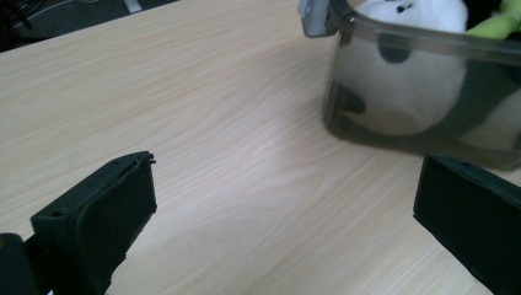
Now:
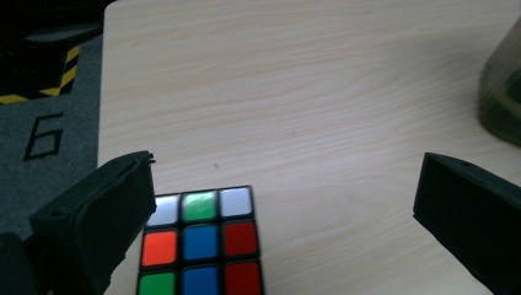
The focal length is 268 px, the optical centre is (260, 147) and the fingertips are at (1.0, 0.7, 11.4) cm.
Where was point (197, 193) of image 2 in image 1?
out of view
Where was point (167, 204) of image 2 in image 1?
out of view
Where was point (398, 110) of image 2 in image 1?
[253, 131]
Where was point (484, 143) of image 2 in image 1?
[328, 146]
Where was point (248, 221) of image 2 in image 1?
out of view
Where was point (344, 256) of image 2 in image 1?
out of view
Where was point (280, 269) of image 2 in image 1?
out of view
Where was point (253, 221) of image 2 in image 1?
out of view
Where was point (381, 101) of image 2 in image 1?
[237, 126]
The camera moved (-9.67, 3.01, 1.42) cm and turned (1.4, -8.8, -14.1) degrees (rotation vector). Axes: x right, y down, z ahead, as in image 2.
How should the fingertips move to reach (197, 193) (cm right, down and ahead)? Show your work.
Match in image 1: out of view, so can't triangulate
Estimated depth ≈ 13.9 cm
Right of the camera = (x − centre x) × depth ÷ focal length = (197 − 260) × 13.9 ÷ 268 = -3.3 cm
Down from the camera = (y − centre y) × depth ÷ focal length = (193 − 147) × 13.9 ÷ 268 = 2.4 cm
Offset = (right, down, depth) − fingertips = (-3.3, 2.4, 13.9) − (1.0, 0.7, 11.4) = (-4.3, 1.7, 2.5) cm
Would closing now pinch that exact spot? no
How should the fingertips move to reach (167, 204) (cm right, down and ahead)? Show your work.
Match in image 1: out of view, so can't triangulate
Estimated depth ≈ 13.6 cm
Right of the camera = (x − centre x) × depth ÷ focal length = (167 − 260) × 13.6 ÷ 268 = -4.7 cm
Down from the camera = (y − centre y) × depth ÷ focal length = (204 − 147) × 13.6 ÷ 268 = 2.9 cm
Offset = (right, down, depth) − fingertips = (-4.7, 2.9, 13.6) − (1.0, 0.7, 11.4) = (-5.7, 2.2, 2.2) cm
Would closing now pinch that exact spot? no
